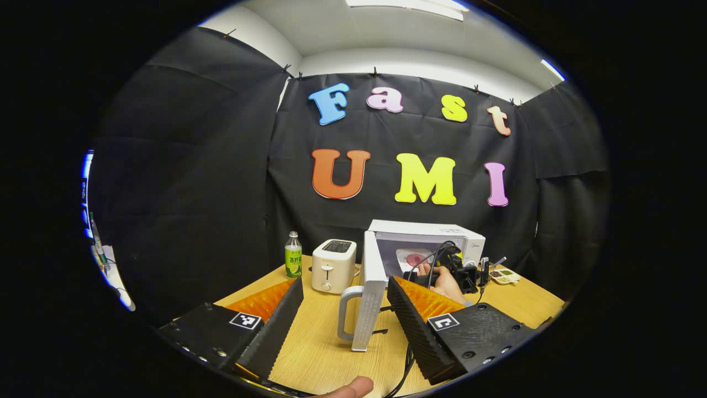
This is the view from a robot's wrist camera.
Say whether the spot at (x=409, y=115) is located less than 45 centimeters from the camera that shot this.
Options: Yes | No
No

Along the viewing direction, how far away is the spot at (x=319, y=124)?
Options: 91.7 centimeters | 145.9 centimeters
91.7 centimeters

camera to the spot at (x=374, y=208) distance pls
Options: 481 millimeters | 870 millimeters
870 millimeters

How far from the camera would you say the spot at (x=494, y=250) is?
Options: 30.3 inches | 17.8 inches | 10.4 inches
30.3 inches

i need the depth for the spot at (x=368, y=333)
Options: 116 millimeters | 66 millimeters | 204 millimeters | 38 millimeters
204 millimeters

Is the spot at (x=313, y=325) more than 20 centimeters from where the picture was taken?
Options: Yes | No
Yes

